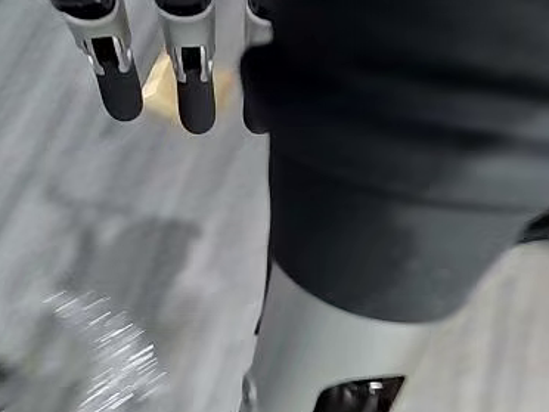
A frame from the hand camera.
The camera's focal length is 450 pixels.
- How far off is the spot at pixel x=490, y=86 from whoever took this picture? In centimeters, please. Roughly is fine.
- Roughly 7 centimeters.
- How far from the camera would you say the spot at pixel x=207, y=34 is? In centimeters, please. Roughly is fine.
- The camera is 17 centimeters from the spot at pixel x=207, y=34.
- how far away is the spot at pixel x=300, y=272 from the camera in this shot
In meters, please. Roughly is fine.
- It's roughly 0.10 meters from the lens.
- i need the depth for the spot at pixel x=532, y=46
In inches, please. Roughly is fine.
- Around 3 inches.
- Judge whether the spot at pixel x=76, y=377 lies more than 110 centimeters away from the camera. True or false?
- False
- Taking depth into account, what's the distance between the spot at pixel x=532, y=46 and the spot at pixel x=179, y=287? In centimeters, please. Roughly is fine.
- Close to 63 centimeters.
